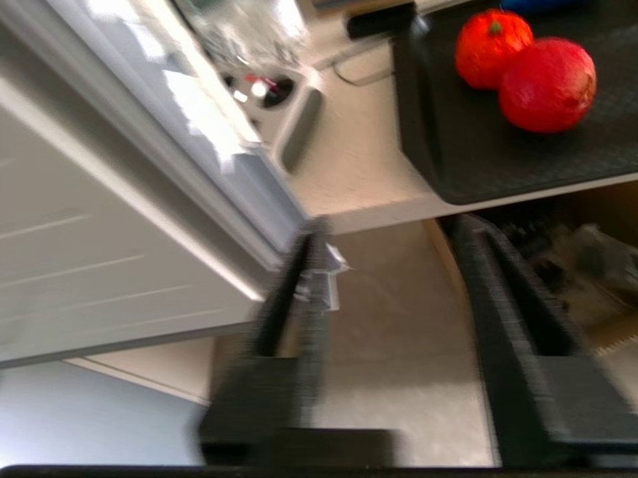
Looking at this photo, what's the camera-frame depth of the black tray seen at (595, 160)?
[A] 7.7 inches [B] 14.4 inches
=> [B]
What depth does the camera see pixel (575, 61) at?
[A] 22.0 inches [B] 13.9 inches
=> [B]
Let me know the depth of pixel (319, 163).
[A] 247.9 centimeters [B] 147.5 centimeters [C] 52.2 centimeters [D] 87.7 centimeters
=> [C]
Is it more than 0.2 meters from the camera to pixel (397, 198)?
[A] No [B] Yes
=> [B]
